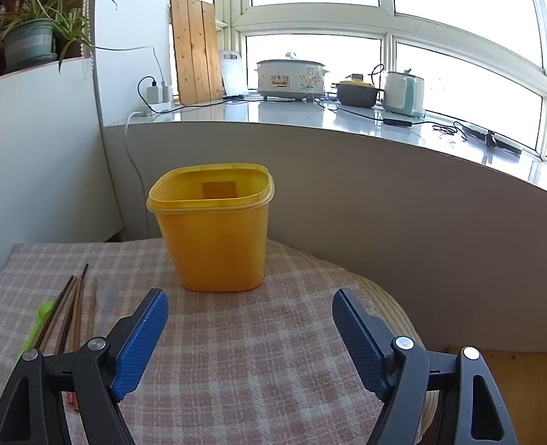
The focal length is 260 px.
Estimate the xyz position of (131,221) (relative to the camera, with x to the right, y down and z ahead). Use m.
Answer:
(-0.404, -0.003, 0.649)

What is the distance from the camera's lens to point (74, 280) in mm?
307

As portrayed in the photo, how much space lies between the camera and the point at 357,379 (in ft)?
0.697

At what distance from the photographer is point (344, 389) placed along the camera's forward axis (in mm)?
205

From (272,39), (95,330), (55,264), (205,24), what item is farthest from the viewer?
(272,39)

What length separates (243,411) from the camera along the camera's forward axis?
0.189 m

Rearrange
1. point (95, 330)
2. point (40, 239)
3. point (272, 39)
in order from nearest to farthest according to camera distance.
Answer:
point (95, 330), point (40, 239), point (272, 39)

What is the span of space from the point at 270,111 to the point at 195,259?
1.292 ft

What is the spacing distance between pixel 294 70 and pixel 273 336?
0.784 m

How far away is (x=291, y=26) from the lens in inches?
33.49

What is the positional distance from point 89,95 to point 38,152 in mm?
193

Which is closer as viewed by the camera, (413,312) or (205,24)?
(413,312)

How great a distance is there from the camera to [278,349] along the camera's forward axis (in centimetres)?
25.2

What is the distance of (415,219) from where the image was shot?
0.372 metres

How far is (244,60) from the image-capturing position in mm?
1019

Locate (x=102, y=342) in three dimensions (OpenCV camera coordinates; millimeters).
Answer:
(-56, 40, 64)

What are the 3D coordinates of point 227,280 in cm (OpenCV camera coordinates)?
(-5.7, 7.2, 31.1)

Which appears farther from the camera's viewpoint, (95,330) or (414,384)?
(95,330)

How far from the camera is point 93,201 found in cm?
55.6

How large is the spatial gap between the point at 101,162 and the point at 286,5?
0.964 m

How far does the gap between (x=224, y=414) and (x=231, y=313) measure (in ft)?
0.423

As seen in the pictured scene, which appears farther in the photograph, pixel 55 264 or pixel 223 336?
pixel 55 264

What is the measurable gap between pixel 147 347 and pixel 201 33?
102.0 cm
